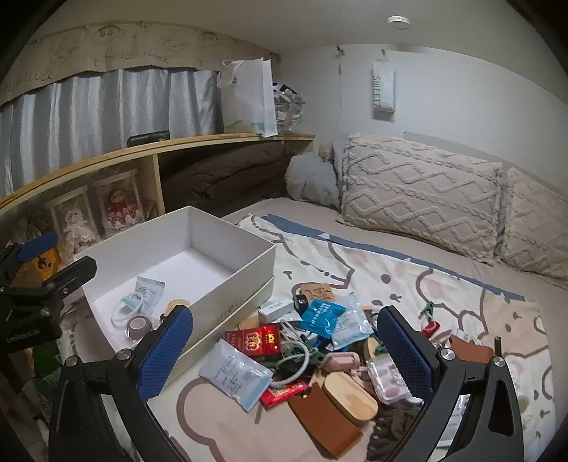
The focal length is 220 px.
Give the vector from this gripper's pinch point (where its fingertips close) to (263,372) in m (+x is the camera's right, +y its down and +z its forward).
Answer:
(-0.031, 0.137, 0.131)

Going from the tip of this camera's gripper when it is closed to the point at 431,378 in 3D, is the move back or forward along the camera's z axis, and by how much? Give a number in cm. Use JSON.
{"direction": "back", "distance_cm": 7.5}

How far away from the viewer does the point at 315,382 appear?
0.247 m

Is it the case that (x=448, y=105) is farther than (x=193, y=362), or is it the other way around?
(x=448, y=105)

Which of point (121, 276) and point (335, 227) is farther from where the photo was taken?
point (335, 227)

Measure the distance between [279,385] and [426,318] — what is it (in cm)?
31.6

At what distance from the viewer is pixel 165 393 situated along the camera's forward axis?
0.728 feet

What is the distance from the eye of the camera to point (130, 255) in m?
0.387

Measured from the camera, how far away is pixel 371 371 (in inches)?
9.47

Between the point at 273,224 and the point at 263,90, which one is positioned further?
the point at 263,90

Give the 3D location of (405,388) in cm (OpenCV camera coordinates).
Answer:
(16.3, 19.6, 21.9)

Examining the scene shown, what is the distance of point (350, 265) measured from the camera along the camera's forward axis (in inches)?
20.73

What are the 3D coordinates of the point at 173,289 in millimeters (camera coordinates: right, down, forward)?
(-234, 94, 406)

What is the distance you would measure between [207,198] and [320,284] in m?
0.466

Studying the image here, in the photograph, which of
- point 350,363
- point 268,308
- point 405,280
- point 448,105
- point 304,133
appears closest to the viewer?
point 350,363

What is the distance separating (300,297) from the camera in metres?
0.387

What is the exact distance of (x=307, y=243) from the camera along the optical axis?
0.612m

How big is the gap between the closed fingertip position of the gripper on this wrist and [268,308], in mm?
227

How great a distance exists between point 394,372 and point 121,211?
0.853 metres

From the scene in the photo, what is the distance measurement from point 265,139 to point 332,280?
0.750 m

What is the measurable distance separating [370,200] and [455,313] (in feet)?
1.694

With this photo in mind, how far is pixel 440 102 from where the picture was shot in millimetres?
768

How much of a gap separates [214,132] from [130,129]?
46.9 centimetres

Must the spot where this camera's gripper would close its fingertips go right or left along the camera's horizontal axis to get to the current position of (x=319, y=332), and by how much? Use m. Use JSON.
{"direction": "right", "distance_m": 0.054}

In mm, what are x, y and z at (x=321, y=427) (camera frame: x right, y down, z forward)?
(43, 219, 193)

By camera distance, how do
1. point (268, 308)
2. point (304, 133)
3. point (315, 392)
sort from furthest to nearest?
point (304, 133)
point (268, 308)
point (315, 392)

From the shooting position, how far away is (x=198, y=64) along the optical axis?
76.1 cm
